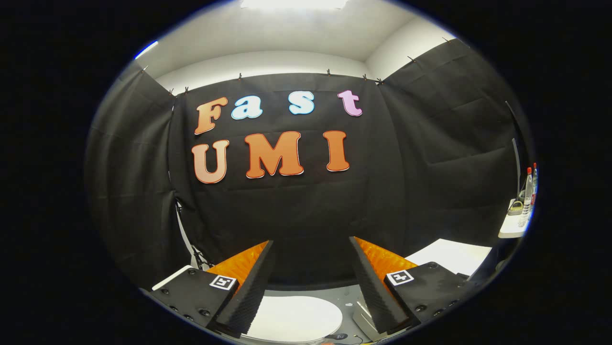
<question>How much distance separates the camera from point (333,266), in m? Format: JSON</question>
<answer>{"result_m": 1.097}</answer>
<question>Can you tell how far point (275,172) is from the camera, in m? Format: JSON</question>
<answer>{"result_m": 1.054}</answer>
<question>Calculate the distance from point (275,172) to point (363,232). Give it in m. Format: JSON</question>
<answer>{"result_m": 0.832}</answer>
